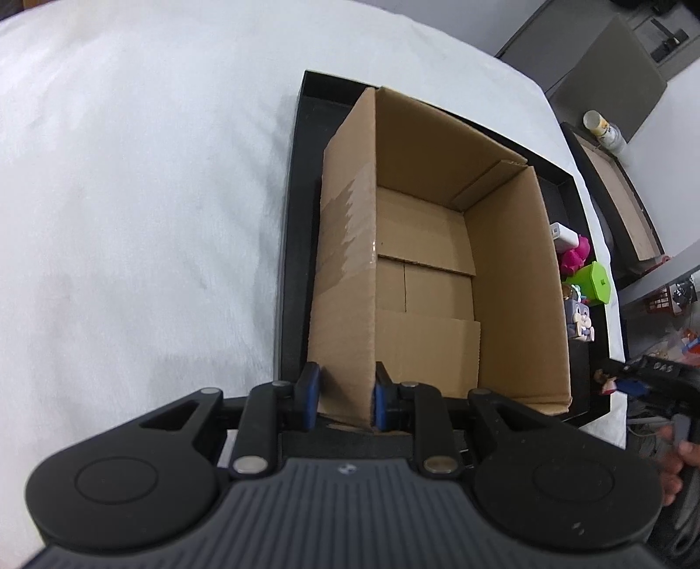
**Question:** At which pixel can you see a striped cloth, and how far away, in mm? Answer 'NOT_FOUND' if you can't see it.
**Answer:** NOT_FOUND

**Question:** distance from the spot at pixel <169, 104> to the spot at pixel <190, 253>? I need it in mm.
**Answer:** 164

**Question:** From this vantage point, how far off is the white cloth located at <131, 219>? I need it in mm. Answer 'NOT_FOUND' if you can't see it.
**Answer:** 204

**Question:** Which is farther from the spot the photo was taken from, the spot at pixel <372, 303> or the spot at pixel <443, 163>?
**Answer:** spot at pixel <443, 163>

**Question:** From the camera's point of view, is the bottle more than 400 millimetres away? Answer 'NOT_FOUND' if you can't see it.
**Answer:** yes

